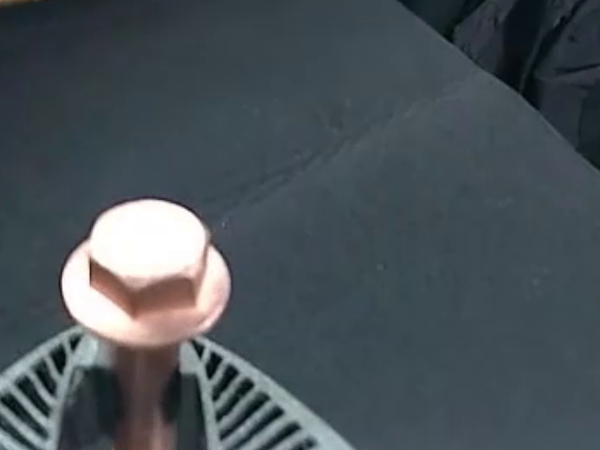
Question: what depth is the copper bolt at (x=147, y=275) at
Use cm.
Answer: 10.5

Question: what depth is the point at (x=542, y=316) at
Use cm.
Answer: 46.2

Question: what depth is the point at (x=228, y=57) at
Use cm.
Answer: 53.0

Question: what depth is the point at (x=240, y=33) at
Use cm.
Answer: 55.6

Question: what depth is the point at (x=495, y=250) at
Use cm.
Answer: 48.8

